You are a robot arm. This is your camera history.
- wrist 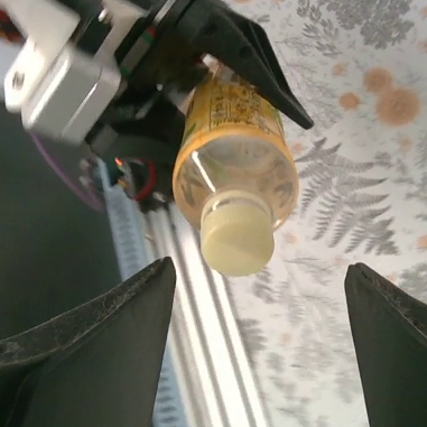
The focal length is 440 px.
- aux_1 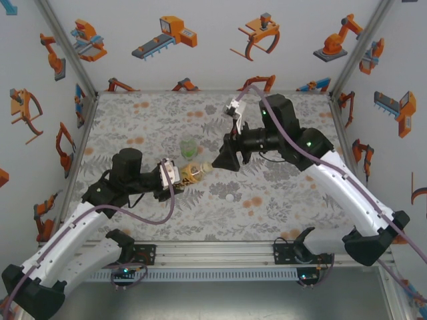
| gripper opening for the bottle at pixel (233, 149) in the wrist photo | 6.3 cm |
